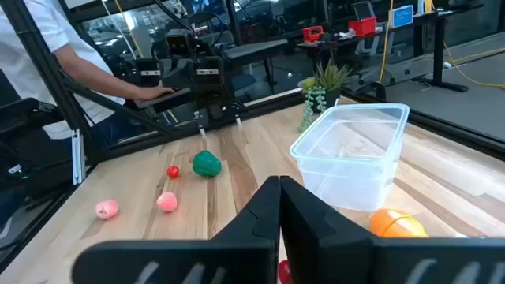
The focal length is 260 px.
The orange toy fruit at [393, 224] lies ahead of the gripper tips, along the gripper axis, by eleven centimetres.
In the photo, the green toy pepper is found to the left of the gripper.
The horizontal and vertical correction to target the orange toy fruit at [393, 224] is twelve centimetres right and eleven centimetres down.
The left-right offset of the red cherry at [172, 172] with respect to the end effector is eighteen centimetres left.
